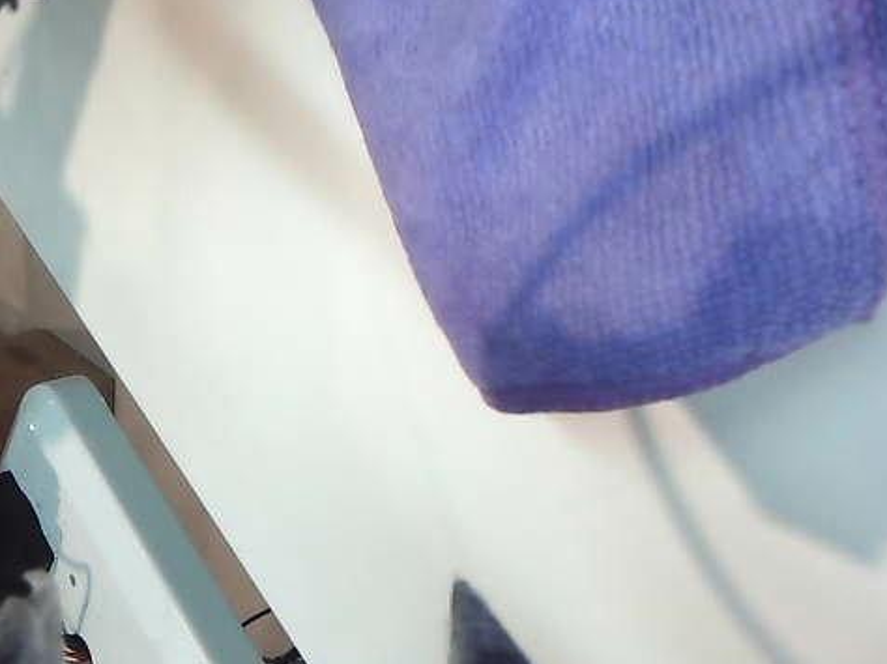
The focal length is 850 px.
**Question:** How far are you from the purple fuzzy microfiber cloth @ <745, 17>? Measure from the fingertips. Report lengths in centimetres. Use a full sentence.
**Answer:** From the end effector fingertips to the purple fuzzy microfiber cloth @ <745, 17> it is 12.2 cm.

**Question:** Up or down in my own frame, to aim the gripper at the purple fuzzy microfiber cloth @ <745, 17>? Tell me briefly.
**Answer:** Move up.

